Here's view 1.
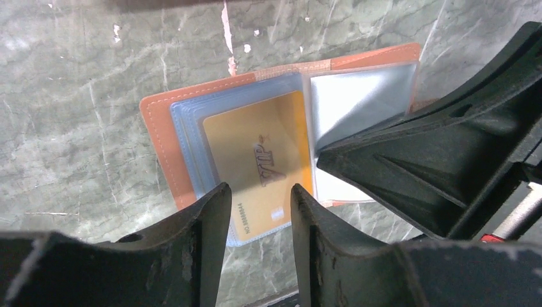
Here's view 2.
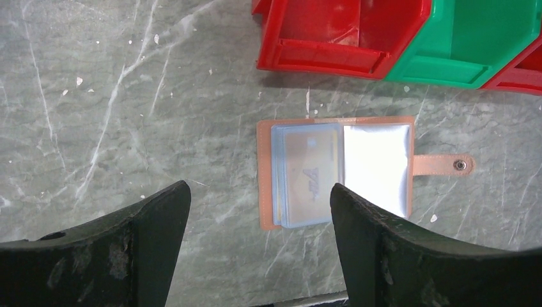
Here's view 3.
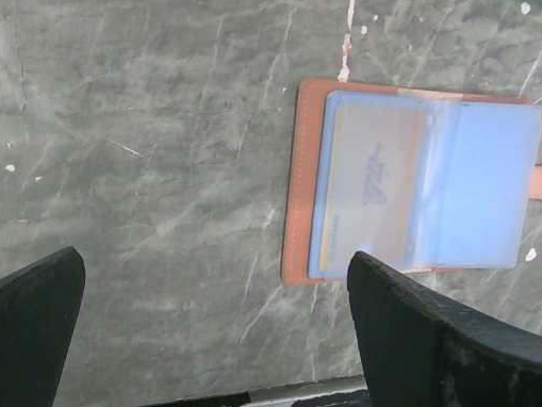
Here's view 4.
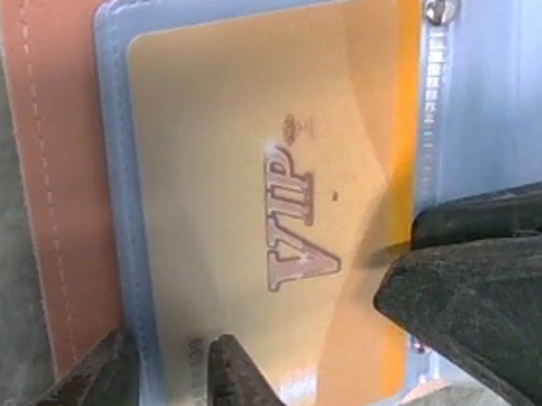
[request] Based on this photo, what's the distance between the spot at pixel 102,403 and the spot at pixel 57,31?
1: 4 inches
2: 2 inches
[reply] 2
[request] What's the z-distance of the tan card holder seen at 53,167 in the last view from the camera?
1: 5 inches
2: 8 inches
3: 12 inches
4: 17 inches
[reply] 1
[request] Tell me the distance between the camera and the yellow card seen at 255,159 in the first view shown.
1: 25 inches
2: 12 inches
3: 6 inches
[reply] 3
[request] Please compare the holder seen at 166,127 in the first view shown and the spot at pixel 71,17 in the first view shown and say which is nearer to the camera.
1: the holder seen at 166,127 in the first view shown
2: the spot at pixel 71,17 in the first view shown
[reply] 2
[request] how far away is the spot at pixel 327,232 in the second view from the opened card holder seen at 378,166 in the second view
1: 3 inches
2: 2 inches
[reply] 1
